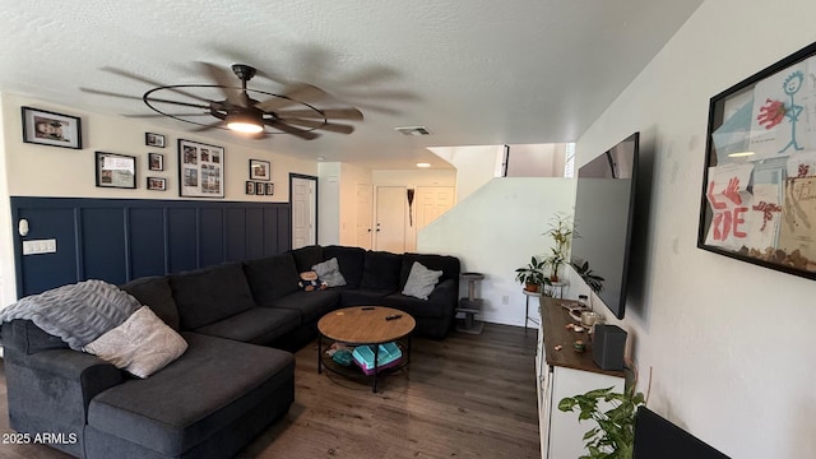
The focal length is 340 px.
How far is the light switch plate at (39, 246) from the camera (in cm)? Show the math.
Edge pixels: (22, 248), (56, 245)
Actual span ≈ 30.5 cm
Apparent span = √((56 − 22)² + (248 − 245)²) = 34 px
Depth = focal length × actual span / apparent span = 340 × 30.5 / 34 = 305.0 cm
